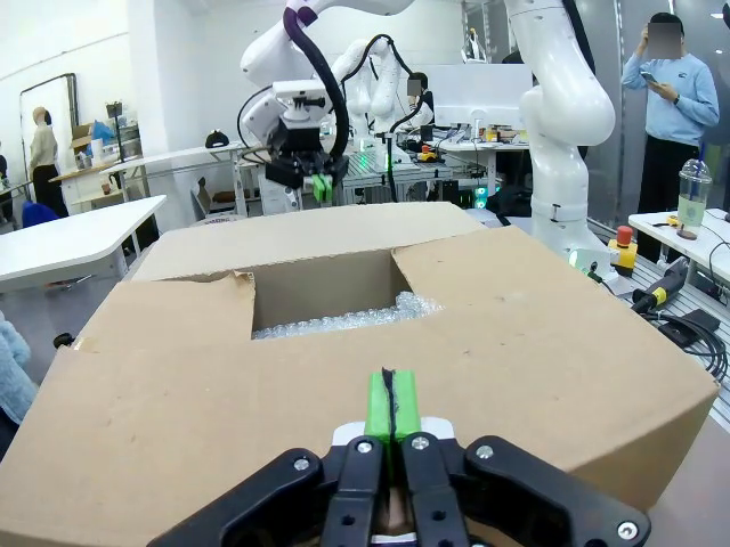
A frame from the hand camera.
**Question:** Distance of the spot at pixel (x=460, y=243) from the lens?
**Answer:** Roughly 33.9 cm.

**Question:** Of the two, the spot at pixel (x=230, y=410) and the spot at pixel (x=62, y=60), which one is farther back?
**Answer:** The spot at pixel (x=62, y=60) is farther.

**Question:** What depth would a depth sensor at the camera report for the spot at pixel (x=75, y=48)?
**Answer:** Looks like 379.1 cm.

**Question:** What distance separates the spot at pixel (x=227, y=440) from the camera?
**Answer:** Approximately 15.6 cm.

